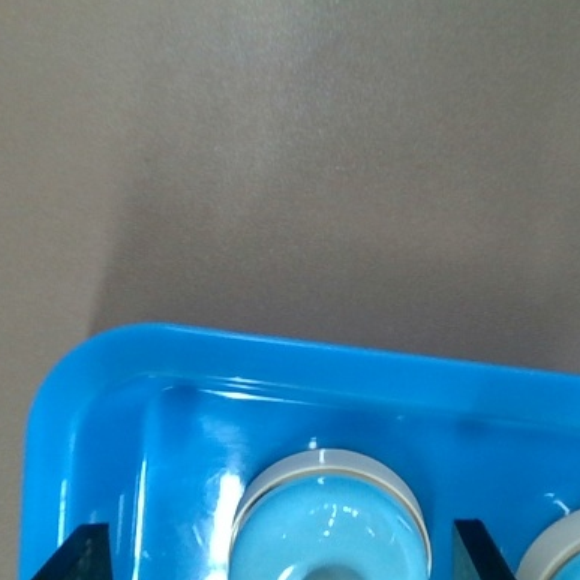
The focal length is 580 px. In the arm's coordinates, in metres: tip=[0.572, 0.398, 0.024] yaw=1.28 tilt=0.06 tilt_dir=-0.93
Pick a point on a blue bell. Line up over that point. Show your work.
Blue bell: pixel (330, 573)
Where the gripper would land: (281, 531)
Offset right in the image: about 0.014 m
Offset up in the image: about -0.003 m
Image right, in the arm's axes = (cos(yaw), sin(yaw)) = (cos(1.28), sin(1.28)) = (0.287, 0.958)
Image up, in the arm's axes = (-sin(yaw), cos(yaw)) = (-0.958, 0.287)
Move = offset right * image right + offset up * image up = 0.014 * (0.287, 0.958) + (-0.003) * (-0.958, 0.287) = (0.007, 0.013) m
Goal = tip + move = (0.572, 0.398) + (0.007, 0.013) = (0.579, 0.411) m
Distance to move = sqrt(0.007^2 + 0.013^2) = 0.015 m
Lined up to begin with (within 0.02 m)? 0.015 < 0.02, so yes
